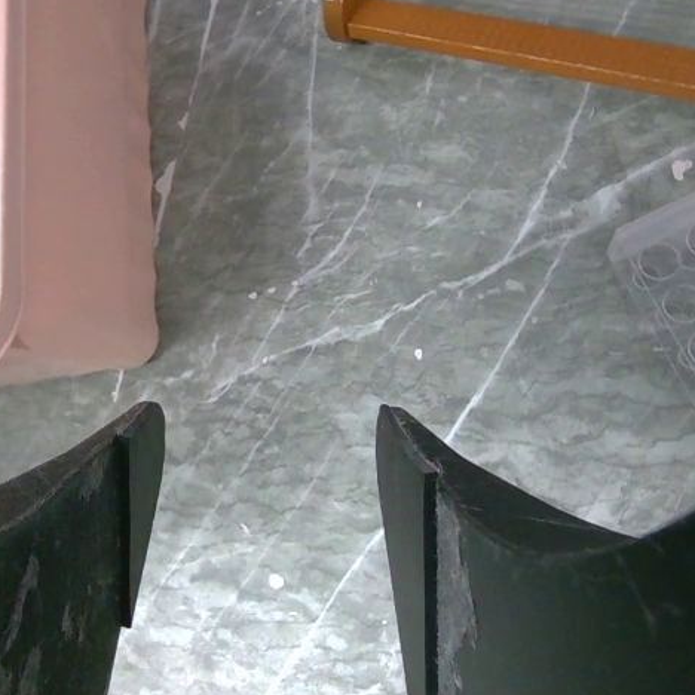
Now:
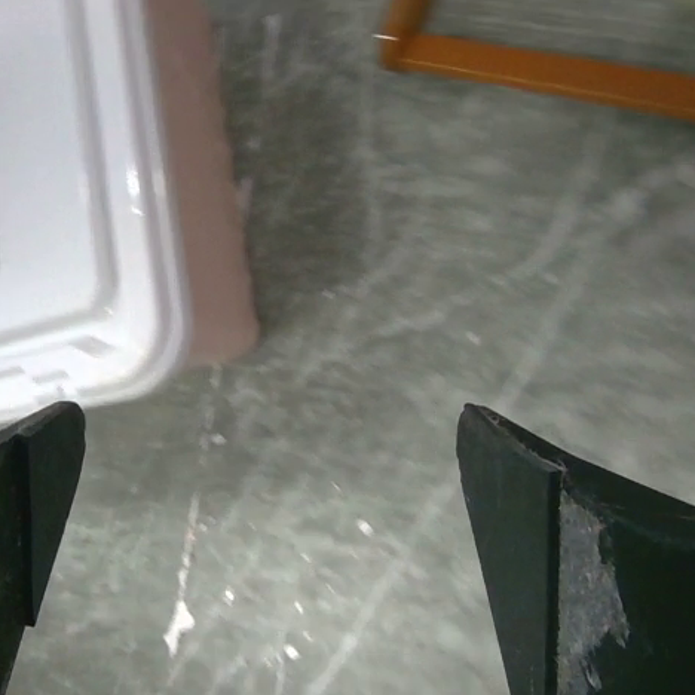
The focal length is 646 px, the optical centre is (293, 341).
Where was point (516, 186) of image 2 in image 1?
[476, 176]
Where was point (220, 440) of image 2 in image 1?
hidden
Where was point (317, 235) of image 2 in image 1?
[245, 226]
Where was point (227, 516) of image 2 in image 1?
hidden
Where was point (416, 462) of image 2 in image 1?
[341, 502]
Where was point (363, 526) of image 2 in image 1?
[273, 581]
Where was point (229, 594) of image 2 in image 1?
hidden
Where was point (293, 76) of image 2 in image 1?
[233, 49]
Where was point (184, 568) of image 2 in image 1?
hidden
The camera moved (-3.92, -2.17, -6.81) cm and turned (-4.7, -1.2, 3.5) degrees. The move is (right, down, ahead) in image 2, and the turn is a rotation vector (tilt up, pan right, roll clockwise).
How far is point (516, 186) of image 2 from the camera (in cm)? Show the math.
In image 1: (476, 176)
Lens distortion: small
Corrected for the turn = (476, 176) rotated by (4.7, 1.2, -3.5) degrees = (483, 105)
Disparity in y = 105 - 186 = -81 px
Pixels from centre = 105 - 341 = -236 px
Depth = (focal length · move down - pixels from centre · move ahead) / disparity = (646 · (-2.17) - (-236) · (-6.81)) / (-81) = (-1401.82 - 1607.16) / (-81) = -3008.98 / (-81) = 37.1 cm
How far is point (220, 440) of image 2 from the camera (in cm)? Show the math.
In image 1: hidden, so can't triangulate
Depth by eye ≈ 43.2 cm
